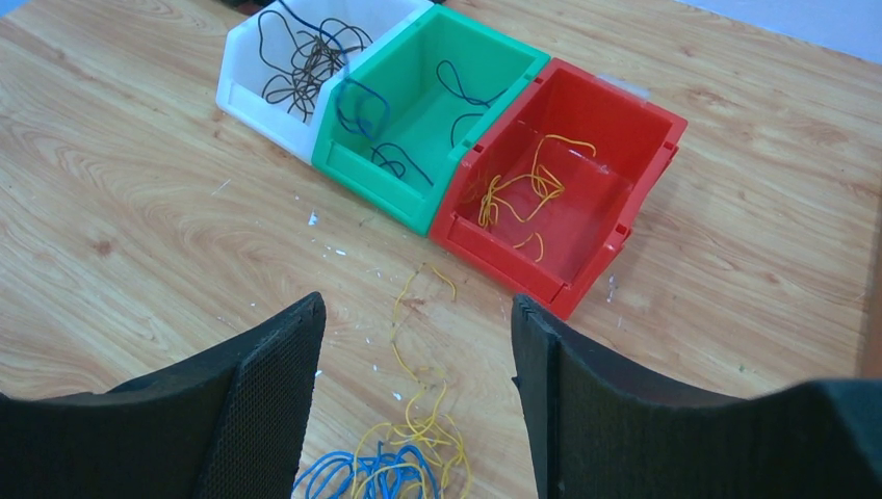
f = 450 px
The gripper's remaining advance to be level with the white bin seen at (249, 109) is 10.4 in.
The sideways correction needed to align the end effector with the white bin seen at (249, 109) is 6.3 in to the left.
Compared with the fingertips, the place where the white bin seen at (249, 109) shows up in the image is higher.
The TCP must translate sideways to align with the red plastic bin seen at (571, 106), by 4.8 in to the right.
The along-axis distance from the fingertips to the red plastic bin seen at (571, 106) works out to 10.2 in.
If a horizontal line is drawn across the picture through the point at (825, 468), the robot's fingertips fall above it.
